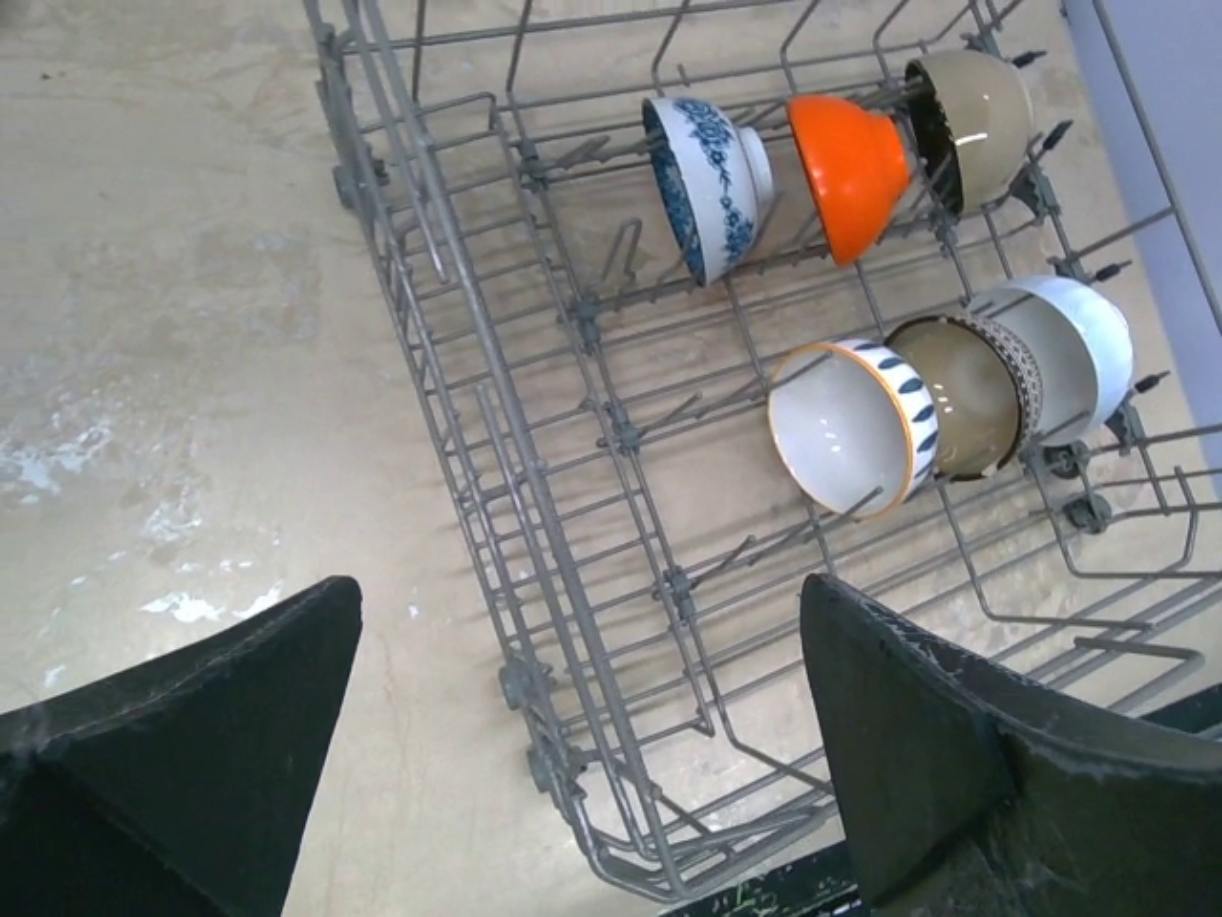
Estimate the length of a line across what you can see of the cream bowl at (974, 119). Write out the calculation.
Real size ≈ 10.6 cm
Edges: (936, 54), (1005, 190)
Size in pixels = √((1005 - 936)² + (190 - 54)²) = 153 px
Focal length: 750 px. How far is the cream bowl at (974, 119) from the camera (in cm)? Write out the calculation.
Depth = focal length · real size / size in pixels = 750 · 10.6 / 153 = 52.0 cm
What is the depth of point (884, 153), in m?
0.46
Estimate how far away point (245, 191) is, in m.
0.47
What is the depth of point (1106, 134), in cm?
72.1
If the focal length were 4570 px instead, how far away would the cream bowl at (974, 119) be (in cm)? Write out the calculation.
Depth = focal length · real size / size in pixels = 4570 · 10.6 / 153 = 316.6 cm
